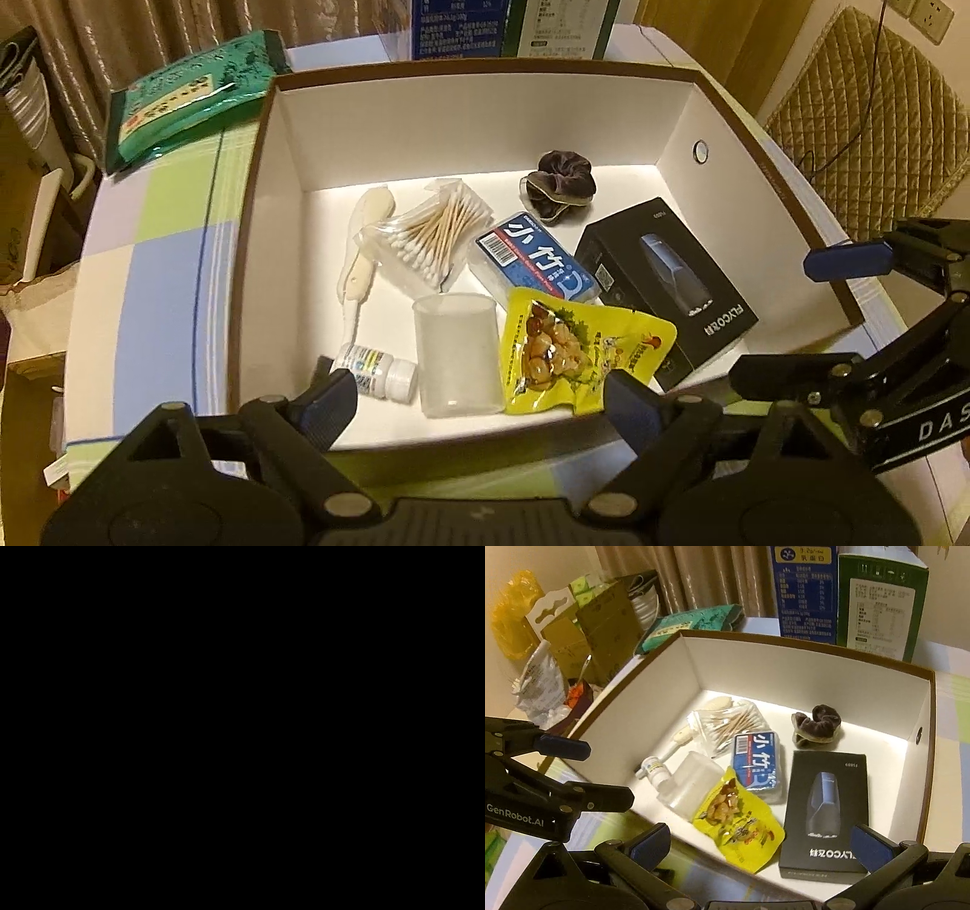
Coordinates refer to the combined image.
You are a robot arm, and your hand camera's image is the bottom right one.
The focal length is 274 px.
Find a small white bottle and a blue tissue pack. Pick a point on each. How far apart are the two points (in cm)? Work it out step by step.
Small white bottle: pixel (654, 771), depth ≈ 31.6 cm
Blue tissue pack: pixel (759, 761), depth ≈ 29.4 cm
Offset in the image plane ≈ 12.8 cm
Depth offset = 31.6 - 29.4 = 2.2 cm
Straight-line distance = √(offset in the image plane² + depth offset²) = √(12.8² + 2.2²) = 13.0 cm
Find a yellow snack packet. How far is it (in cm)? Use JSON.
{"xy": [738, 825], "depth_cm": 25.4}
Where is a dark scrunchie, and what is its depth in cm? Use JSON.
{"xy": [816, 724], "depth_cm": 30.1}
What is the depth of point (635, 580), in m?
1.05
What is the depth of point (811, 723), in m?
0.30
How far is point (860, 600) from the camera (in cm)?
31.1
